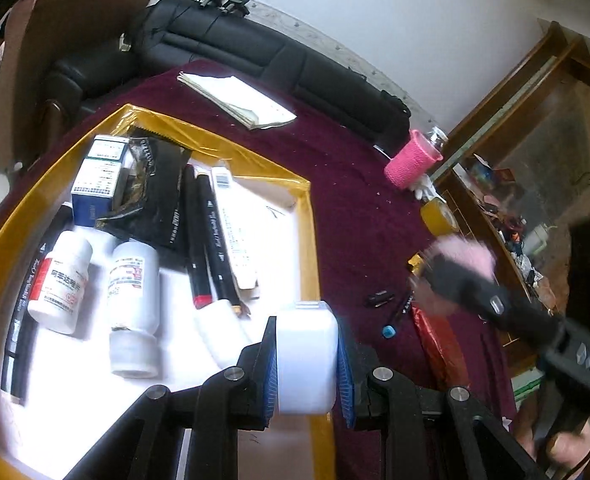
Need depth of the spot at (449, 83) from the camera. Report lengths in centimeters. No need to be exact. Roughly 139 cm from the viewpoint.
camera to the spot at (315, 58) distance pls
Report lengths in centimeters. No need to be exact. 120 cm, roughly.
What's the z-distance of the spot at (112, 169) from the camera in centimeters? No need to be exact. 16 cm or so.
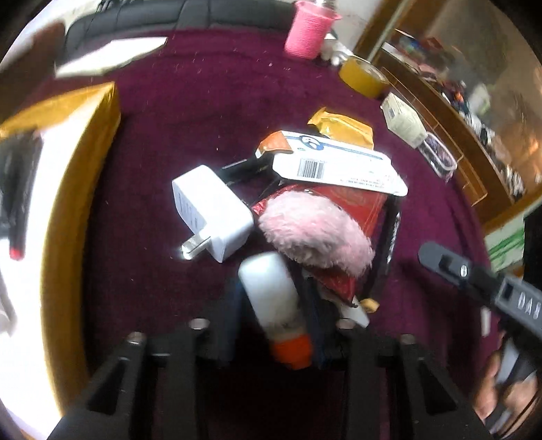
Need depth of the spot at (403, 221) from the camera. Report lengths in centimeters. No need to be exact. Roughly 21 cm from the viewpoint.
camera to the spot at (105, 193) distance pls
Report lengths in centimeters. No need to be exact. 13 cm, roughly.
What's the z-distance of the spot at (394, 225) from the camera in centimeters? No need to be exact. 17 cm or so.
